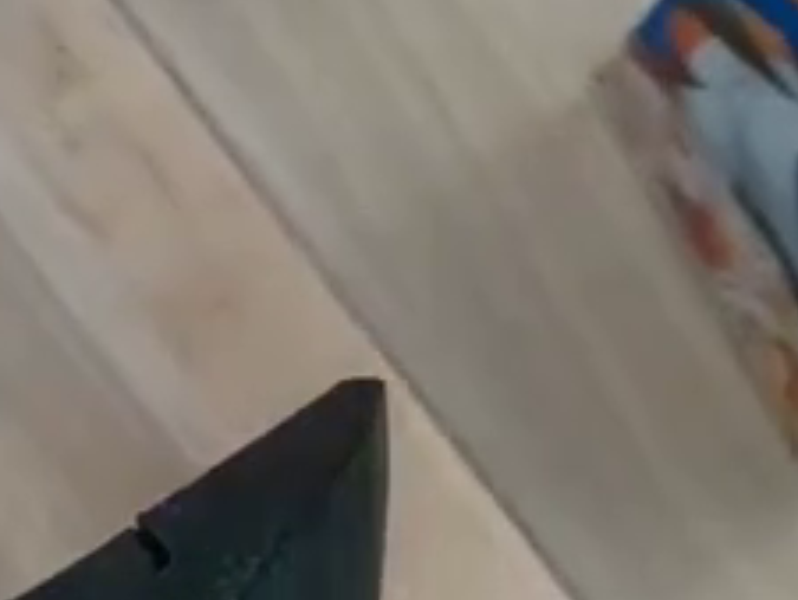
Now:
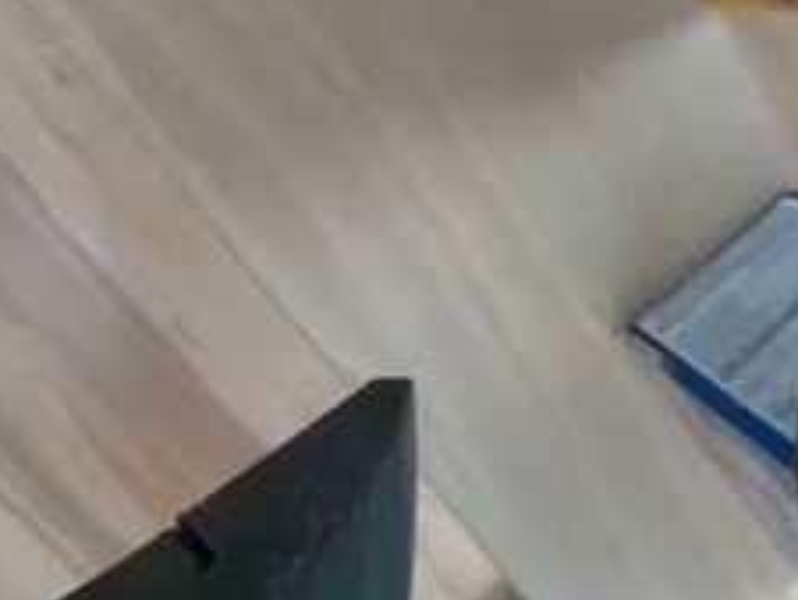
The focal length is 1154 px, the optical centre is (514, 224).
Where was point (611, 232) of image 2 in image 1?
[576, 14]
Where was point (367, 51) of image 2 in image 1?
out of view
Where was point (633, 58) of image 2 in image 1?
out of view
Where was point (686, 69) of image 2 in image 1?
out of view
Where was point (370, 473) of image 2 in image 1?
on the gripper
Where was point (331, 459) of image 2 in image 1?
on the gripper
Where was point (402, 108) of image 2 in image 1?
out of view
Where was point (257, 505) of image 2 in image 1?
on the gripper
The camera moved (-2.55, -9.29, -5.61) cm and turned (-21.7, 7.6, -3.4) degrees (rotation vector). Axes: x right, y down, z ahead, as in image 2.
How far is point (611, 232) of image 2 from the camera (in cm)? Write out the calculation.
Same point in image 1: (576, 14)
Lens distortion: small
With the camera's turn undone = (576, 14) rotated by (21.7, -7.6, 3.4) degrees = (447, -498)
Parallax in y = -498 - 232 = -730 px
Pixels from centre = -498 - 224 = -722 px
Depth = (focal length × move down - pixels from centre × move ahead) / parallax = (1154 × (-9.29) - (-722) × (-5.61)) / (-730) = (-10720.66 - 4050.42) / (-730) = -14771.08 / (-730) = 20.2 cm
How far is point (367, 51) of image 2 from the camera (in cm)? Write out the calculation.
Same point in image 1: out of view, so can't triangulate
Estimated depth ≈ 18.3 cm
